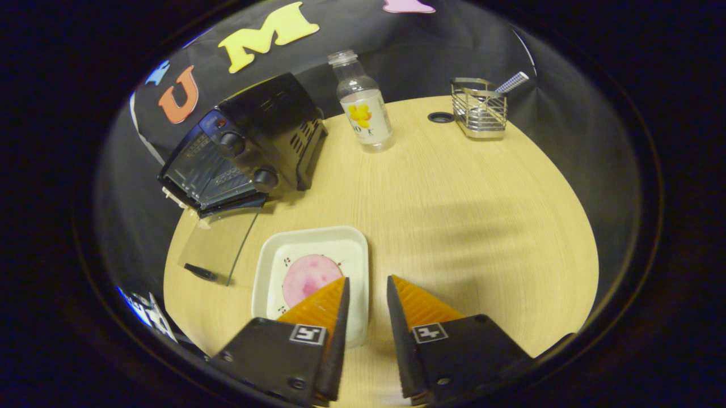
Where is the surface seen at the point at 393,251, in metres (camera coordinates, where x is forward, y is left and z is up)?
(0.175, -0.030, -0.048)

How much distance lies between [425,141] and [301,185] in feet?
0.691

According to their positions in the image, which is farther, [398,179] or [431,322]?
[398,179]

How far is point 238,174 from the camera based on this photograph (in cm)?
34.8

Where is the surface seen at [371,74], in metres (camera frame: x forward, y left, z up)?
(0.395, -0.024, 0.448)

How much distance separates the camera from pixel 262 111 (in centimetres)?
18.3

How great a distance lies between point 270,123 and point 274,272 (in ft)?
0.739

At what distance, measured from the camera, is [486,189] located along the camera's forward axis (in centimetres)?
17.8

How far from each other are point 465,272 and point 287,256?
0.659 feet

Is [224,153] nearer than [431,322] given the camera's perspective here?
No

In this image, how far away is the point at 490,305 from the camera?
0.356 feet

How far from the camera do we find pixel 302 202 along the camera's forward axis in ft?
0.869

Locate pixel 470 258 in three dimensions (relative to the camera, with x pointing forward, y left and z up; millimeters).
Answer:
(143, -100, -53)

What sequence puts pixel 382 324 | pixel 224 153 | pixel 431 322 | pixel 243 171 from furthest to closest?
pixel 243 171, pixel 224 153, pixel 382 324, pixel 431 322

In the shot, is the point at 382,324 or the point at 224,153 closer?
the point at 382,324

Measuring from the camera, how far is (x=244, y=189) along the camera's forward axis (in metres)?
0.272

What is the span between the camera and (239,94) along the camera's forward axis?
0.453ft

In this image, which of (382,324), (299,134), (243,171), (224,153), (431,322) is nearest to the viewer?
(431,322)

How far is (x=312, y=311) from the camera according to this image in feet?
0.291

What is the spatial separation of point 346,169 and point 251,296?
26.2 centimetres

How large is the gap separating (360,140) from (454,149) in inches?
5.76

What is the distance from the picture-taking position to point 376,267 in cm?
17.0

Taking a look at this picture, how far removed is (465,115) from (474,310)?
280 mm
